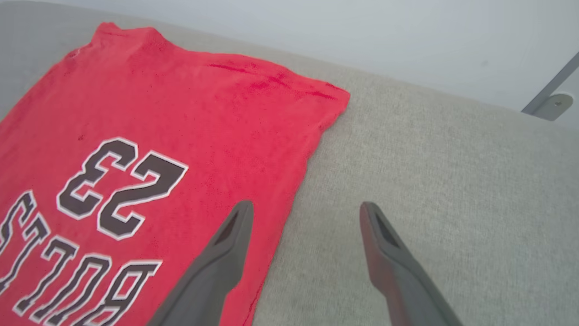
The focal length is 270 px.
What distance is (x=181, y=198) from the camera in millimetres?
247

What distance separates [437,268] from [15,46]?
598mm

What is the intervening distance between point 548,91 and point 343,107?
0.418 meters

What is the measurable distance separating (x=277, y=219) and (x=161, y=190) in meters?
0.109

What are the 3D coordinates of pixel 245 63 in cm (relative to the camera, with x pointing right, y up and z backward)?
(-5.1, 11.6, -32.3)

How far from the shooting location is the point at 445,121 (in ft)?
0.964

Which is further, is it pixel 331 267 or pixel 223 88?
pixel 223 88

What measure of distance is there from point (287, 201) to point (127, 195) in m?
0.143

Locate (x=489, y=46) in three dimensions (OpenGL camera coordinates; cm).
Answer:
(29.4, 17.2, -38.2)

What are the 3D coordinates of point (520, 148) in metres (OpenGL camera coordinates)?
(0.245, 0.015, -0.277)

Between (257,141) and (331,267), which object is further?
(257,141)

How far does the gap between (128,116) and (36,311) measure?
7.34 inches

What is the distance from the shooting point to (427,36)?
0.403 meters

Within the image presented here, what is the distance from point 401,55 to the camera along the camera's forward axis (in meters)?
0.446

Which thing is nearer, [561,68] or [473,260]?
[473,260]

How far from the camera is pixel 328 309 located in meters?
0.205

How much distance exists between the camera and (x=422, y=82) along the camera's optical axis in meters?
0.471

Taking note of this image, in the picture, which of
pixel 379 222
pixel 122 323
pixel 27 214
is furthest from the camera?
pixel 27 214

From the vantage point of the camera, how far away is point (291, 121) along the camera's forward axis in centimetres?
28.6

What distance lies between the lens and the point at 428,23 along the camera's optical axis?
1.276ft

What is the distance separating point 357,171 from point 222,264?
194 mm

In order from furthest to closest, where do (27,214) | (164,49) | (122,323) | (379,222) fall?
1. (164,49)
2. (27,214)
3. (122,323)
4. (379,222)

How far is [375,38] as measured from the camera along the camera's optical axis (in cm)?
43.7
